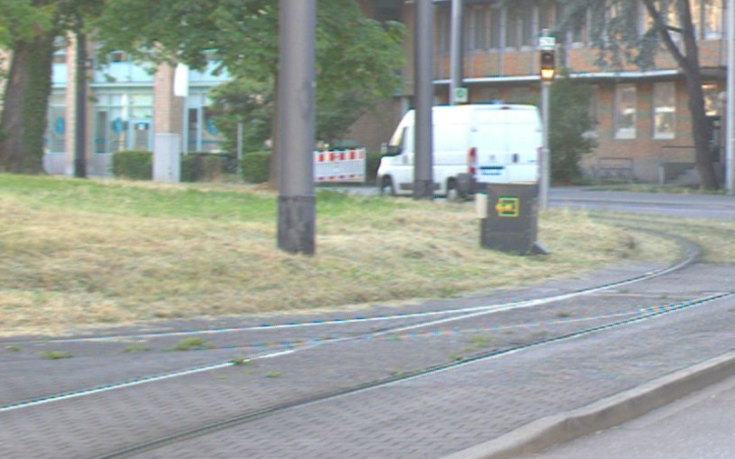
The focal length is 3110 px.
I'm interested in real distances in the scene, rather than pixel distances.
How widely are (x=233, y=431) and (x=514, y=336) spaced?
8471 millimetres

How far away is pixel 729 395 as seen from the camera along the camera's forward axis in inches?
775

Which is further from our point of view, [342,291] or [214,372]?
[342,291]

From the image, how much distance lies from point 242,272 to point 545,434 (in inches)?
495

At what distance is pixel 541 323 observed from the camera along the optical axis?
27415 millimetres

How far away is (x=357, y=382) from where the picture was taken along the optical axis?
66.7 feet

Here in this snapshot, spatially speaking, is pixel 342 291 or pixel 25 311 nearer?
pixel 25 311

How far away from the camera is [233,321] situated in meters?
26.2

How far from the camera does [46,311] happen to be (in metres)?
24.9

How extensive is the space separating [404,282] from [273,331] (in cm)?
447

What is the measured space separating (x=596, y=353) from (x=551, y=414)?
5920 millimetres

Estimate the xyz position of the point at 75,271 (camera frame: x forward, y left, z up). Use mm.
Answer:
(27491, 2551, -363)

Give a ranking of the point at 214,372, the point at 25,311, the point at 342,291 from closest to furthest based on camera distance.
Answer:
1. the point at 214,372
2. the point at 25,311
3. the point at 342,291

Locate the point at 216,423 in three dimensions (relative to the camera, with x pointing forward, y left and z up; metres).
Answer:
(17.29, 0.83, -1.06)

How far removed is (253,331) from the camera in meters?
25.5

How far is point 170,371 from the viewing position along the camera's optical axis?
2112 centimetres

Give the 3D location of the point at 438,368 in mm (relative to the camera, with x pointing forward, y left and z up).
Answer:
(21639, -491, -958)

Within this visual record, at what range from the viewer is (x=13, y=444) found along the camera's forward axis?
53.0ft

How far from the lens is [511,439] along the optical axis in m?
15.9

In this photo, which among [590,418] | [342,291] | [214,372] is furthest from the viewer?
[342,291]

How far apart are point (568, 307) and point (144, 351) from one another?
24.2 ft

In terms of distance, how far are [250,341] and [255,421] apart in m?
7.03
